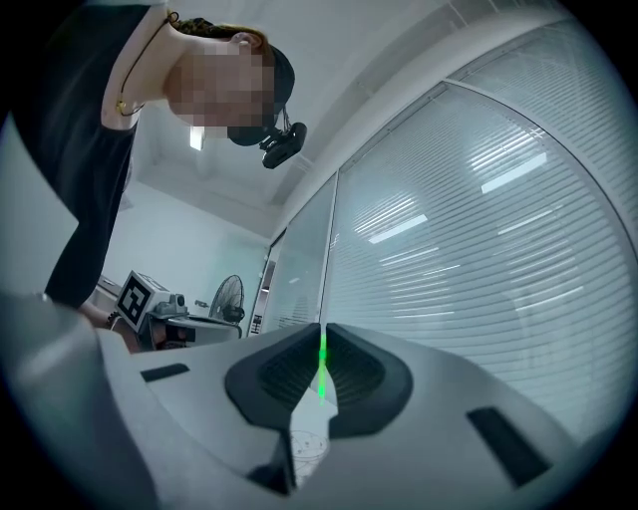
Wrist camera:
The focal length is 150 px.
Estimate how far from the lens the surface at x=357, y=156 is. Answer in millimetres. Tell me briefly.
It's about 1093 millimetres away.
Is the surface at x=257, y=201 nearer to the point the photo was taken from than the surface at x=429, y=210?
No.
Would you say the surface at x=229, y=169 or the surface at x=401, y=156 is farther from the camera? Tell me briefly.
The surface at x=229, y=169, I'd say.
